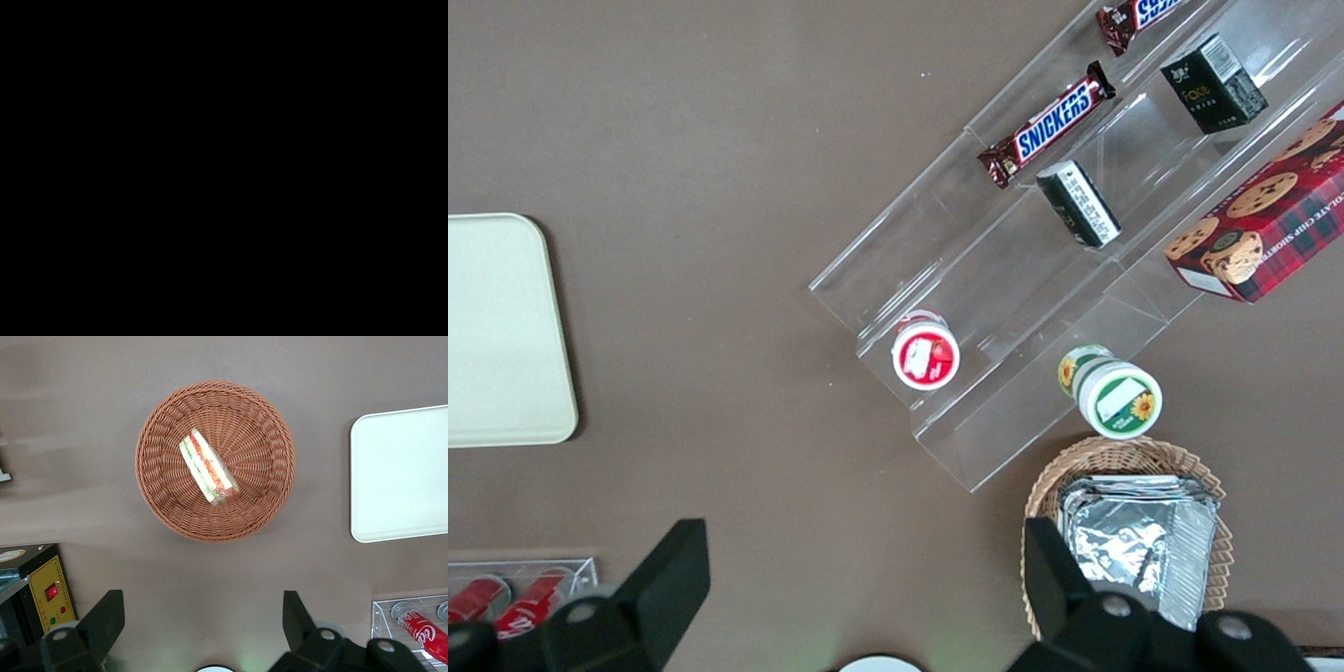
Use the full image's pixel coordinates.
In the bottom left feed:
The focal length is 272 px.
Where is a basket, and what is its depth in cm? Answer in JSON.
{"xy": [161, 434], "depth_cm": 51.0}
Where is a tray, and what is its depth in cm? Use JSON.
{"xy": [399, 476], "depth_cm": 55.5}
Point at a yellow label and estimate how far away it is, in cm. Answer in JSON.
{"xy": [42, 595], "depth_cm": 52.4}
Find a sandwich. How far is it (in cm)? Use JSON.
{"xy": [208, 469], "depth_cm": 45.2}
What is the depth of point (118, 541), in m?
0.589
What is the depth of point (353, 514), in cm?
57.3
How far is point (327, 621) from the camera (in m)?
0.644
